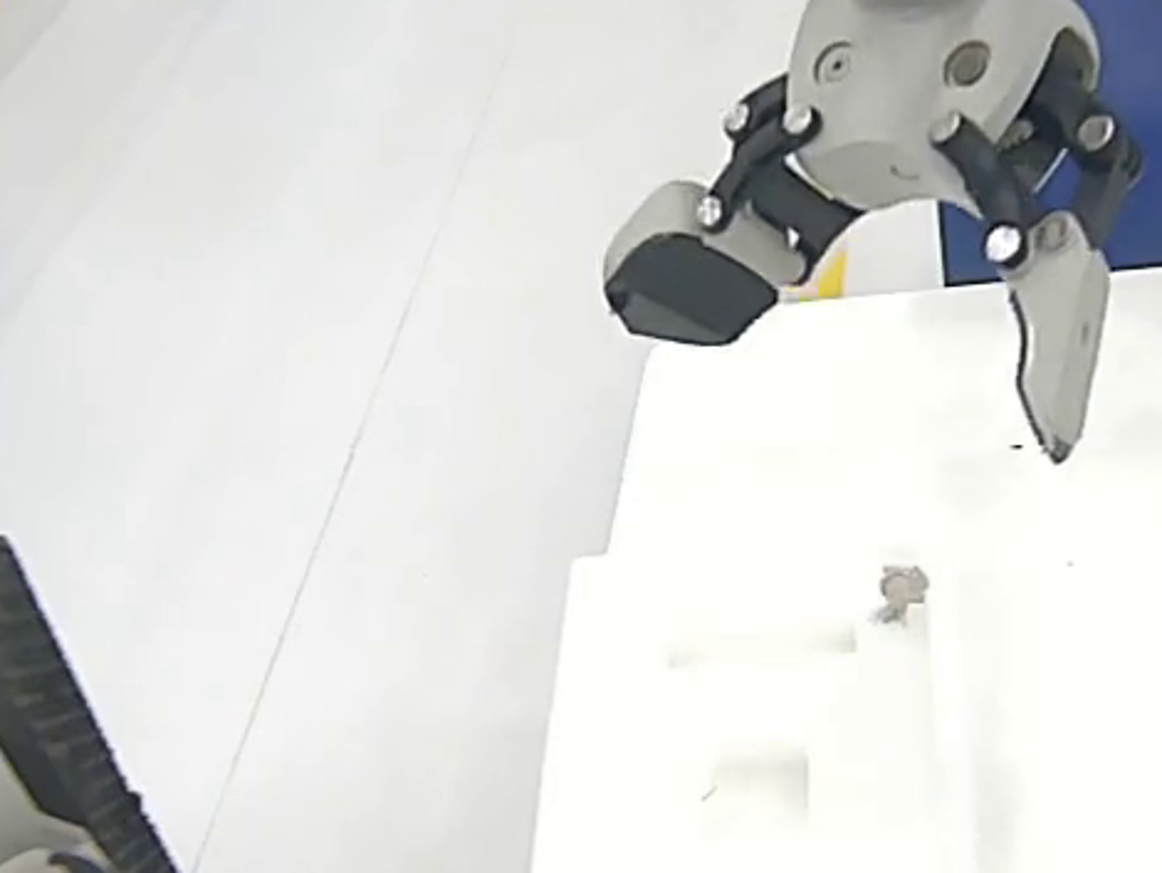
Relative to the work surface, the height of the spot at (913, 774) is 1.4 inches.
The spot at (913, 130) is 13.8 inches above the work surface.
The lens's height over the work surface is 20.2 inches.
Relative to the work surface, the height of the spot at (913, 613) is 1.3 inches.
